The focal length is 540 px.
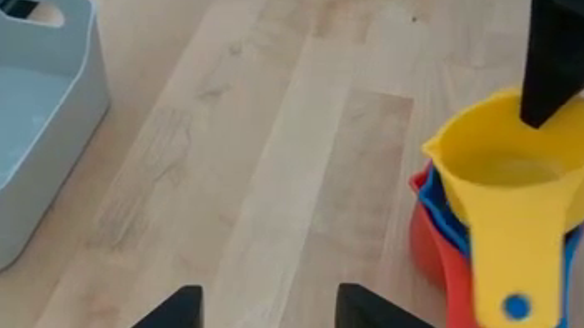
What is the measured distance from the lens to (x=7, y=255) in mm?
318

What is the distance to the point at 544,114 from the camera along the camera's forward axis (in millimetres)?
283

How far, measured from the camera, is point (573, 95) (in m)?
0.274

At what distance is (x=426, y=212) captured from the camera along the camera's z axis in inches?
11.97

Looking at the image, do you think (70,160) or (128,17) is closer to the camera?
(70,160)

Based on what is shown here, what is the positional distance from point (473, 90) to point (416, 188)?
0.152 metres

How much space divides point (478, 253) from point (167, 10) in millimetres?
356

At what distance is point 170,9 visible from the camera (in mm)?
494

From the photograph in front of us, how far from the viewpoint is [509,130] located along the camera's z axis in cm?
30.4

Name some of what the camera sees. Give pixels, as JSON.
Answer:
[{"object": "yellow measuring cup", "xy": [514, 182]}]

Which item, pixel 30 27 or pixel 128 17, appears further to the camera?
pixel 128 17

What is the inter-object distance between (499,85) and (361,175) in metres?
0.139

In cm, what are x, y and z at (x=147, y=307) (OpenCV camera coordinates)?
(-8.8, 8.7, 31.3)

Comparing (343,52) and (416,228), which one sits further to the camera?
(343,52)

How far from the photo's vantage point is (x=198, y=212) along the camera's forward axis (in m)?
0.357

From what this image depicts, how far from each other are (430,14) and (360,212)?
217mm

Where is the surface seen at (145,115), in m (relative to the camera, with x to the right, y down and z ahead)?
(-0.114, -0.037, 0.412)

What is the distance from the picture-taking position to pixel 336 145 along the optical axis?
1.301 feet
